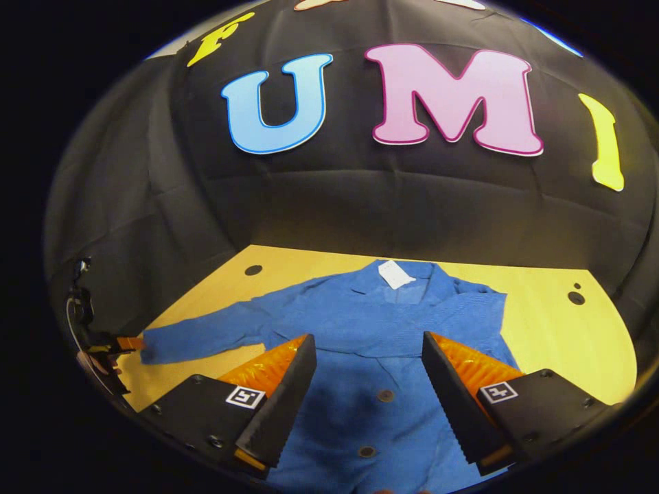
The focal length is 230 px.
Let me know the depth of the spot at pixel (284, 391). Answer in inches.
I'd say 3.2 in.
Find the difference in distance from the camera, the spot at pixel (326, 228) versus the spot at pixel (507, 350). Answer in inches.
15.0 in farther.
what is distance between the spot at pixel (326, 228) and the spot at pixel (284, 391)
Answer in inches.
Roughly 21.2 in in a straight line.
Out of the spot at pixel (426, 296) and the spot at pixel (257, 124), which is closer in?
The spot at pixel (426, 296) is closer.
